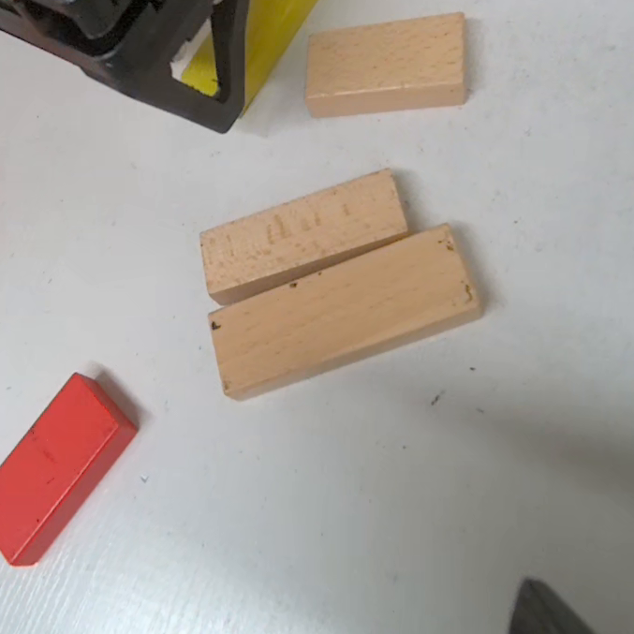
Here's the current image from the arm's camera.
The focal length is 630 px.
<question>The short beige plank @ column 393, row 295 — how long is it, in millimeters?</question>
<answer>90 millimeters</answer>
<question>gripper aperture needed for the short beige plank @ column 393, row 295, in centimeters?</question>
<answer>3.1 centimeters</answer>
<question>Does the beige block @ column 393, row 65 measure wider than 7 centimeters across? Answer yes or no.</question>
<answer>No</answer>
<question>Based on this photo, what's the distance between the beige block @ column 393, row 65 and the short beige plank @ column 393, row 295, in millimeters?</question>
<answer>87 millimeters</answer>
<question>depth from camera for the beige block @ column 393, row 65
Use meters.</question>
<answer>0.242 meters</answer>
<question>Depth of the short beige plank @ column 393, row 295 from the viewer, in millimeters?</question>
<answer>212 millimeters</answer>
